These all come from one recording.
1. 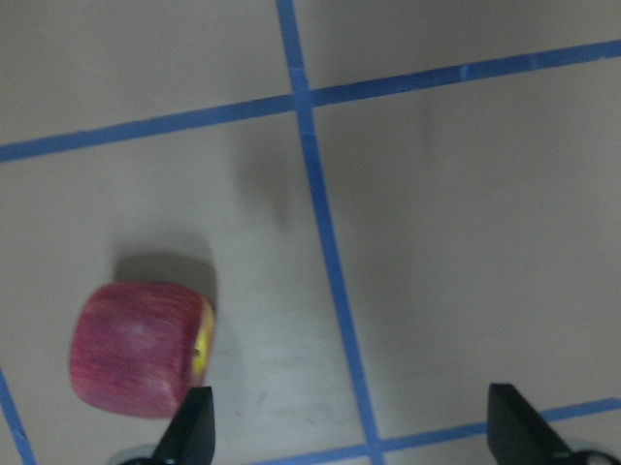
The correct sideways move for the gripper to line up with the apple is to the left.
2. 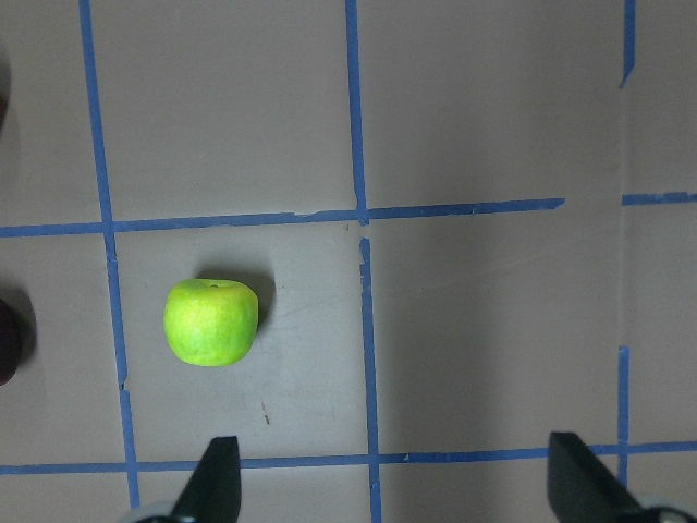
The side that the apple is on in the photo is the left.
